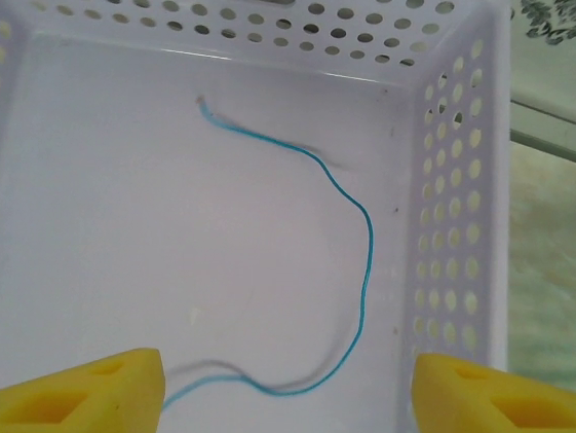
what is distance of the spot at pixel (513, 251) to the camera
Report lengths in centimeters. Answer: 24.7
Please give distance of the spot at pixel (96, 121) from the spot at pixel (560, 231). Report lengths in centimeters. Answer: 29.1
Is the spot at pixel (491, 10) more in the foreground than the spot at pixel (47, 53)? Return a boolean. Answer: True
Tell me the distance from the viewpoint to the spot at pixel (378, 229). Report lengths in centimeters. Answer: 23.7
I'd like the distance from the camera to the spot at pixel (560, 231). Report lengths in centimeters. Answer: 25.4
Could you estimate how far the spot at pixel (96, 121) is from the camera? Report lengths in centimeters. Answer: 23.1
